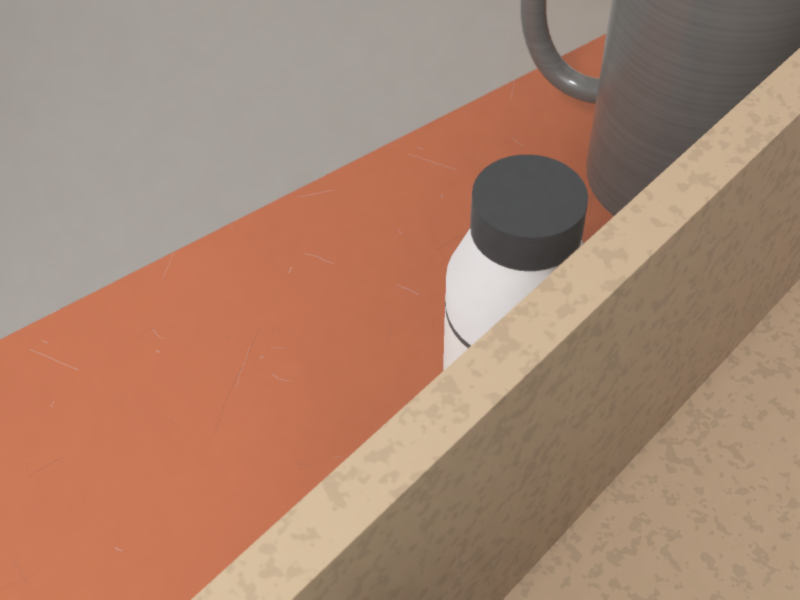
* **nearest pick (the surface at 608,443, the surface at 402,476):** The surface at 402,476
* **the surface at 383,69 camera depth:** 153.4 centimeters
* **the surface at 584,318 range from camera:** 25.7 centimeters
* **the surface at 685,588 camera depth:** 34.1 centimeters
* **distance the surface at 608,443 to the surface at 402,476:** 11.8 centimeters
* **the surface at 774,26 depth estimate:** 35.5 centimeters
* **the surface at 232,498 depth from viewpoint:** 36.5 centimeters
